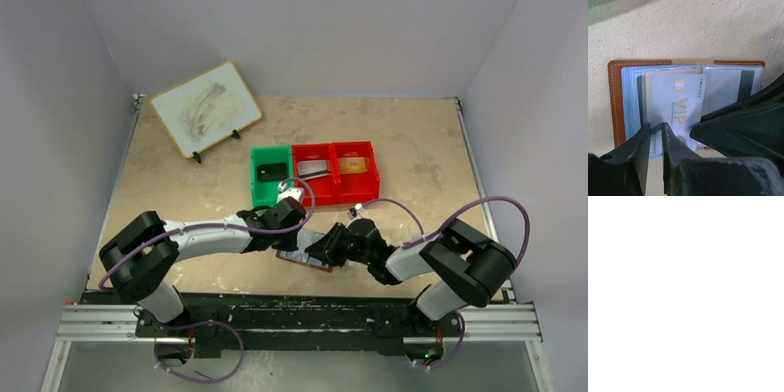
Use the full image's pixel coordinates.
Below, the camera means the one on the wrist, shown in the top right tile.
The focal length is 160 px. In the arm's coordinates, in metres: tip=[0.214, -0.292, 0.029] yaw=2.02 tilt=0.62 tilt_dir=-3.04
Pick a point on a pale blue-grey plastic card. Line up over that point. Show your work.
Pale blue-grey plastic card: pixel (675, 102)
Where the gripper would land: (655, 125)
Gap right in the image ≈ 0.019 m
Gap up in the image ≈ 0.021 m
Image right, in the arm's axes = (cos(yaw), sin(yaw)) = (cos(2.02), sin(2.02)) = (-0.434, 0.901)
Image up, in the arm's axes = (-sin(yaw), cos(yaw)) = (-0.901, -0.434)
Move = gap right · image right + gap up · image up = 0.019 · (-0.434, 0.901) + 0.021 · (-0.901, -0.434) = (-0.027, 0.008) m
New position = tip + move = (0.214, -0.292) + (-0.027, 0.008) = (0.187, -0.284) m
Distance to move = √((-0.027)² + 0.008²) = 0.028 m
Lined up already (within 0.02 m)? 0.028 ≥ 0.02, so no
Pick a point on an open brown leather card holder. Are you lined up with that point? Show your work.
Open brown leather card holder: pixel (616, 102)
Where the gripper would land: (655, 125)
Gap right in the image ≈ -0.035 m
Gap up in the image ≈ 0.020 m
Image right, in the arm's axes = (cos(yaw), sin(yaw)) = (cos(2.02), sin(2.02)) = (-0.434, 0.901)
Image up, in the arm's axes = (-sin(yaw), cos(yaw)) = (-0.901, -0.434)
Move = gap right · image right + gap up · image up = -0.035 · (-0.434, 0.901) + 0.020 · (-0.901, -0.434) = (-0.003, -0.040) m
New position = tip + move = (0.214, -0.292) + (-0.003, -0.040) = (0.211, -0.332) m
Distance to move = √((-0.003)² + (-0.040)²) = 0.040 m
Lined up (within 0.02 m)? 0.040 ≥ 0.02, so no
